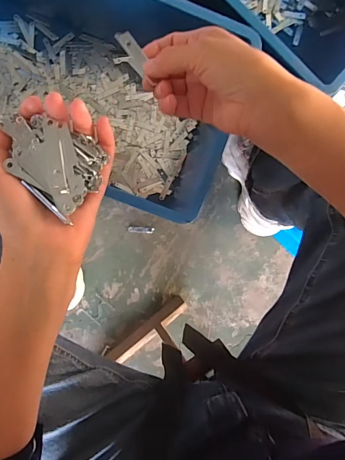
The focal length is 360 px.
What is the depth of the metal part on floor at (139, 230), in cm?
74.4
